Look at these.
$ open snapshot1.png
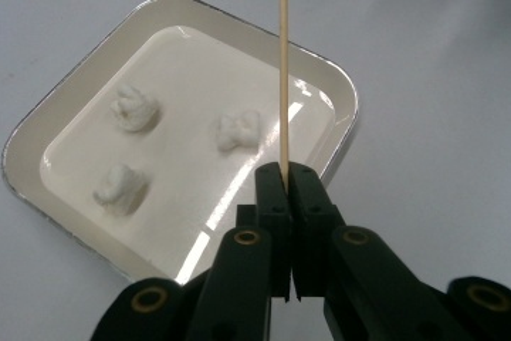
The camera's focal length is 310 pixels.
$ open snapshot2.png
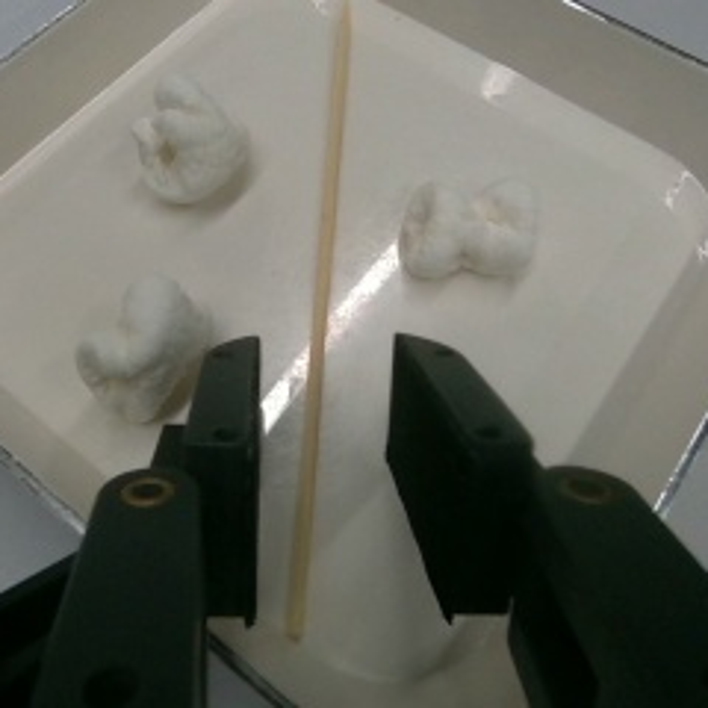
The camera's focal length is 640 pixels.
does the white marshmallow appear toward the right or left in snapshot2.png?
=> left
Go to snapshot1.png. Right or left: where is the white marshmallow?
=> left
